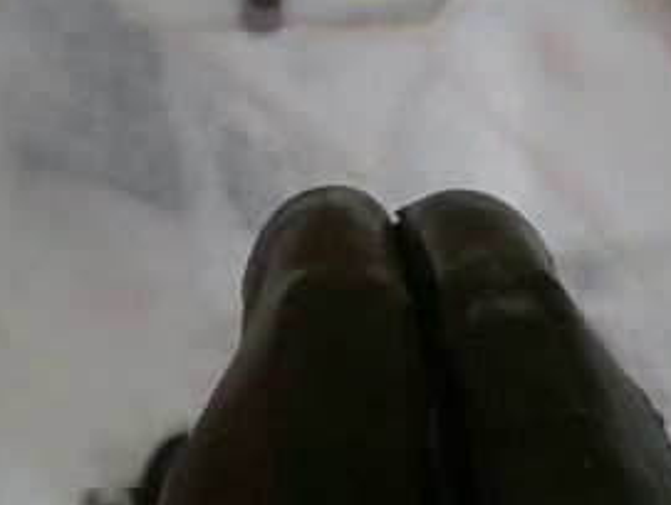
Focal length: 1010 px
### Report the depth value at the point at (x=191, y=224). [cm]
64.3

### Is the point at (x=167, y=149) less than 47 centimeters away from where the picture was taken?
No

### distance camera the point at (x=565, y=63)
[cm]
66.2

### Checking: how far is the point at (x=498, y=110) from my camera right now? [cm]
65.8

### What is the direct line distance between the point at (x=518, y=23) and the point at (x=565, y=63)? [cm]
4.2

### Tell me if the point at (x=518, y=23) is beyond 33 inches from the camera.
No

